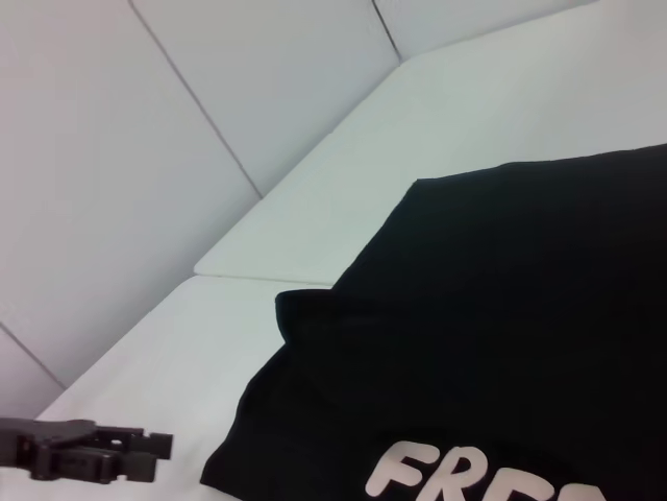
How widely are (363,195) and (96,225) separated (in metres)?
0.359

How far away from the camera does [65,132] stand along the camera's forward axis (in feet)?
2.654

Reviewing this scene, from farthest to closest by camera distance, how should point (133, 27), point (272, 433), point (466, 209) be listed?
1. point (133, 27)
2. point (466, 209)
3. point (272, 433)

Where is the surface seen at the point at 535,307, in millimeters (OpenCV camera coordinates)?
(143, 40, 465)

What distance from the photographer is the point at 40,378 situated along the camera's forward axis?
2.693ft

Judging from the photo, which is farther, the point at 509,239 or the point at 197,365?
the point at 197,365

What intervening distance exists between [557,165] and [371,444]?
33.2 centimetres

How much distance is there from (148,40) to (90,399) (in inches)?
18.78

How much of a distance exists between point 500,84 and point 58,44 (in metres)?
0.568

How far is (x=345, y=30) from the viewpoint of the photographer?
107.4cm

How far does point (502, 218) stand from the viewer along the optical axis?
1.903 feet

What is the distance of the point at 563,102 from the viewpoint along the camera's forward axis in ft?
2.331

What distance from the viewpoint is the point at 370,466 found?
0.419 metres

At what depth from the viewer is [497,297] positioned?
49.5cm

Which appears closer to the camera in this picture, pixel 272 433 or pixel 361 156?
pixel 272 433

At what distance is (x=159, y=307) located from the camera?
2.734 ft

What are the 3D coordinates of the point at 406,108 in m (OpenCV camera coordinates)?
(0.102, -0.220, 0.962)

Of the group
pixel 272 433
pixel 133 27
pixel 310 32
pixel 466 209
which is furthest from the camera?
pixel 310 32

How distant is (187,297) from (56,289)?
0.555ft

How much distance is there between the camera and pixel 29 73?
77.7 centimetres

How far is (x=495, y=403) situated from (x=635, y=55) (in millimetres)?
493

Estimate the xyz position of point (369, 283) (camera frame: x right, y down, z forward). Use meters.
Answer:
(0.029, 0.030, 0.608)

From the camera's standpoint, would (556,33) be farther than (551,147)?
Yes
